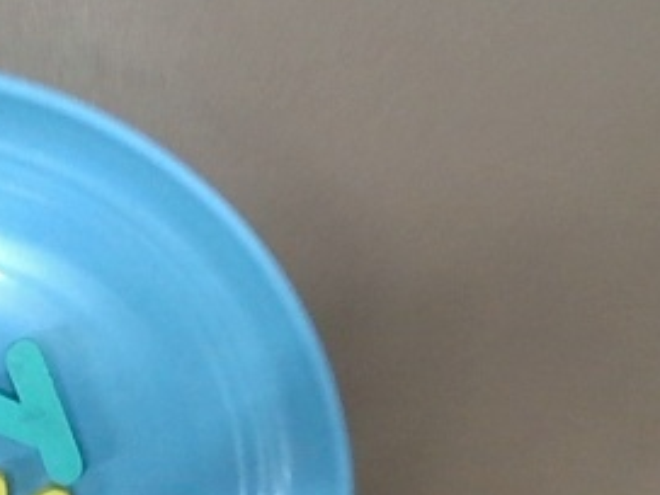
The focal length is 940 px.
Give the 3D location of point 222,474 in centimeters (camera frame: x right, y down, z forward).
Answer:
(-2.6, 5.4, 21.9)

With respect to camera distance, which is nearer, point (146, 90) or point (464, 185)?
point (146, 90)

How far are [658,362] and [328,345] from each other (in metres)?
0.092

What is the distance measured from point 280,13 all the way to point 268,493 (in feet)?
0.376

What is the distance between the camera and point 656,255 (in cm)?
26.7

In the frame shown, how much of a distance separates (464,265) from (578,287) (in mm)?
33

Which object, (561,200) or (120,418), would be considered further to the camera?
(561,200)

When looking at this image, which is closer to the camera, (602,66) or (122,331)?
(122,331)

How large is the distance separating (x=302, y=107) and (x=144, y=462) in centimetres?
9.3

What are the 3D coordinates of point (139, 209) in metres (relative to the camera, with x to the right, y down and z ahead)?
(-0.043, -0.008, 0.208)

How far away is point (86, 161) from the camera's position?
0.203m

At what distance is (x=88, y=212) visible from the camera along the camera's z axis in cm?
20.7

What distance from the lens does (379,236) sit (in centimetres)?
24.2

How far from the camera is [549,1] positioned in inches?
10.07

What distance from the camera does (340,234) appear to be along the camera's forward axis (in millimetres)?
238

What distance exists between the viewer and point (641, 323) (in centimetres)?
26.5

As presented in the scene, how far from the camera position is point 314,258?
0.236 meters

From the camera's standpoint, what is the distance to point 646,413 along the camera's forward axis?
26.6 centimetres

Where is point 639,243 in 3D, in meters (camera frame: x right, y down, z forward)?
(0.080, 0.000, 0.265)

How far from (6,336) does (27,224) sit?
0.086 ft

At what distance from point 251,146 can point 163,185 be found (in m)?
0.033
